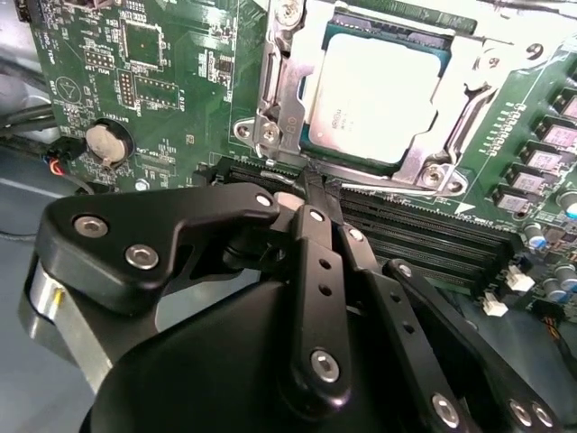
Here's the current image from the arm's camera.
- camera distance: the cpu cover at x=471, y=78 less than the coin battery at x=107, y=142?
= yes
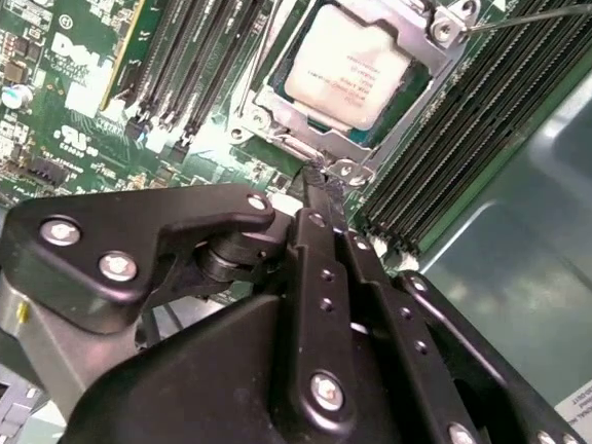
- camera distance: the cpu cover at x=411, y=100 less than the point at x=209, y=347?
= no
